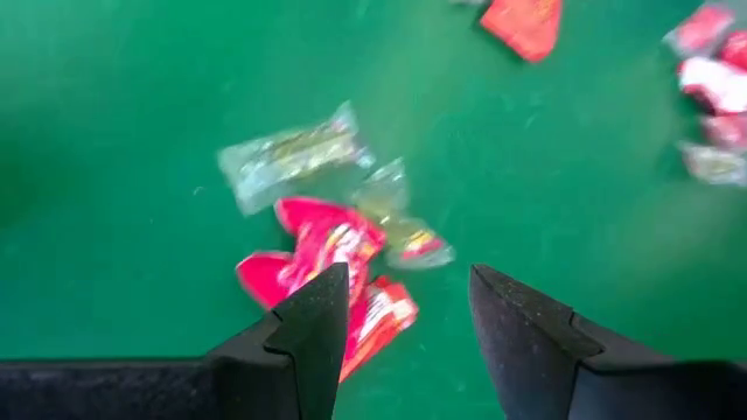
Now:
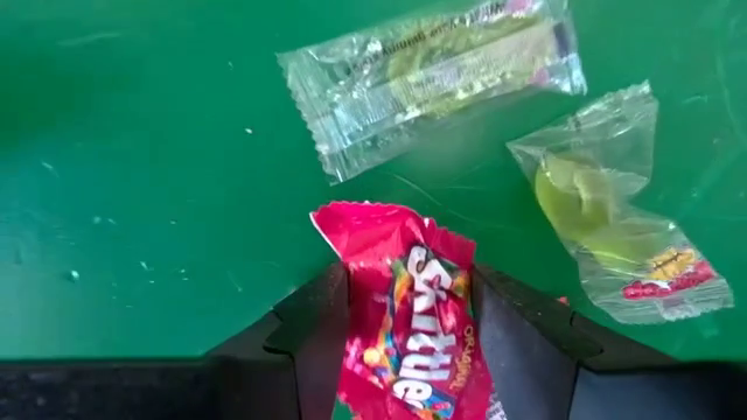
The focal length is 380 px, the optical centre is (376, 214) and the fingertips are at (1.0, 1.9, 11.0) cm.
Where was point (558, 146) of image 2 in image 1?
[365, 188]
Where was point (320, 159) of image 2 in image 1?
[239, 202]
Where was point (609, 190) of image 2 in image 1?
[390, 206]
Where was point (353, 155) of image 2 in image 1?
[257, 199]
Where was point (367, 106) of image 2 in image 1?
[264, 174]
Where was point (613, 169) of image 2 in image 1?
[392, 196]
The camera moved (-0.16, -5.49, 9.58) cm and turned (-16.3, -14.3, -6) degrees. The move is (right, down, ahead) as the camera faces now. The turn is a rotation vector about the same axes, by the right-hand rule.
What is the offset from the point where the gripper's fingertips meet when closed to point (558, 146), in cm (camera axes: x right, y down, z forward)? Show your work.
Same point in image 1: (365, 188)
Lens distortion: small
With the camera's turn undone = (365, 188) rotated by (16.3, 14.3, 6) degrees = (473, 76)
Shift in x = 473 − 558 = -85 px
Pixels from centre = 473 − 376 = 97 px
Depth = (focal length × move right − pixels from centre × move ahead) / shift = (380 × (-0.16) − 97 × 9.58) / (-85) = (-60.8 − 929.26) / (-85) = -990.06 / (-85) = 11.6 cm
Right of the camera = (x − centre x) × depth / focal length = (558 − 376) × 11.6 / 380 = 5.6 cm
Down from the camera = (y − centre y) × depth / focal length = (146 − 214) × 11.6 / 380 = -2.1 cm
From the fingertips = (right, down, depth) − fingertips = (5.6, -2.1, 11.6) − (1.0, 1.9, 11.0) = (4.6, -4.0, 0.6) cm
Between the fingers? no
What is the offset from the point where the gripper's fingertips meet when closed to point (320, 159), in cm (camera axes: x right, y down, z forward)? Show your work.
Same point in image 1: (239, 202)
Lens distortion: small
With the camera's turn undone = (239, 202) rotated by (16.3, 14.3, 6) degrees = (343, 84)
Shift in y = 84 − 159 = -75 px
Pixels from centre = 84 − 214 = -130 px
Depth = (focal length × move down − pixels from centre × move ahead) / shift = (380 × (-5.49) − (-130) × 9.58) / (-75) = (-2086.2 − (-1245.4)) / (-75) = -840.8 / (-75) = 11.2 cm
Right of the camera = (x − centre x) × depth / focal length = (320 − 376) × 11.2 / 380 = -1.7 cm
Down from the camera = (y − centre y) × depth / focal length = (159 − 214) × 11.2 / 380 = -1.6 cm
From the fingertips = (right, down, depth) − fingertips = (-1.7, -1.6, 11.2) − (1.0, 1.9, 11.0) = (-2.7, -3.5, 0.2) cm
Between the fingers? no
